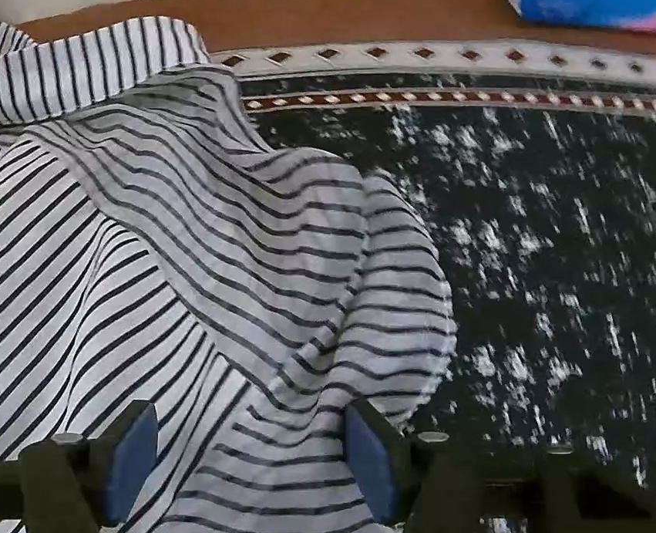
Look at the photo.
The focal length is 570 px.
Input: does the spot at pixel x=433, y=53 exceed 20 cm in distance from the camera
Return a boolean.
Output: True
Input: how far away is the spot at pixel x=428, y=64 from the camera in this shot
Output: 25.5 cm
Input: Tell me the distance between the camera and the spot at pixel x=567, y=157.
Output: 22.5 cm
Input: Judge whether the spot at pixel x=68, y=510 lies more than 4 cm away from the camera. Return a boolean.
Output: True
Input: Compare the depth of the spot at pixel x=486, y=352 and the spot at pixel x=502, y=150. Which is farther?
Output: The spot at pixel x=502, y=150
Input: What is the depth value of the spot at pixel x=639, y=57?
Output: 25.7 cm
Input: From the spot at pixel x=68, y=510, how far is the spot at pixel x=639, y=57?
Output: 31.1 cm
